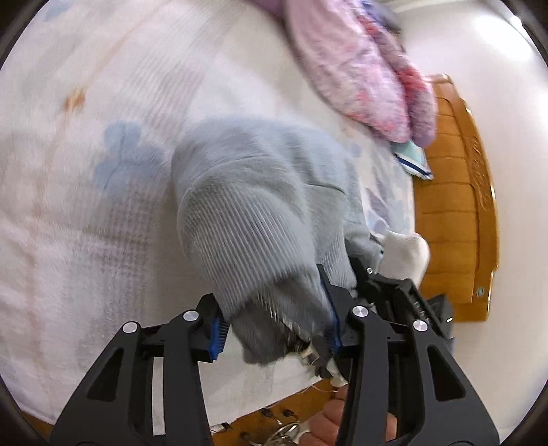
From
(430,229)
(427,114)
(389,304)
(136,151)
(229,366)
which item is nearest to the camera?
(389,304)

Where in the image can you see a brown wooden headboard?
(456, 206)

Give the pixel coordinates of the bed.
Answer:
(86, 172)

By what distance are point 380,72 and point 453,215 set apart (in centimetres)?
99.1

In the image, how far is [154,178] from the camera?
22.1 centimetres

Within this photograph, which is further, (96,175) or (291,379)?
(291,379)

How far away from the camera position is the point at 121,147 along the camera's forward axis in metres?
0.190

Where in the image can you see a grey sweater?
(253,206)

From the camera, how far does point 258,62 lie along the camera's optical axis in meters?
0.341

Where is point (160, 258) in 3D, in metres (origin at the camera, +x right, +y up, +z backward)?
(-0.132, -0.043, -0.224)

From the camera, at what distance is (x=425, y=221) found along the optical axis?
3.584ft

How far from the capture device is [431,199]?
108.0 cm

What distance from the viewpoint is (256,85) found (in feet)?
1.100

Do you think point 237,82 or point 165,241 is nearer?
point 165,241

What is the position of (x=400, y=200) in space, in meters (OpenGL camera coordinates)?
(0.663, 0.108, -0.939)

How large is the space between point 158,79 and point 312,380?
67.6 centimetres

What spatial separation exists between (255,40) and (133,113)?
1.081 feet

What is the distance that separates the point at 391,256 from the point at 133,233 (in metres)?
0.403

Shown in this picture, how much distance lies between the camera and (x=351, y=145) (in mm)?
585

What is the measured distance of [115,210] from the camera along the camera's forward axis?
0.188m
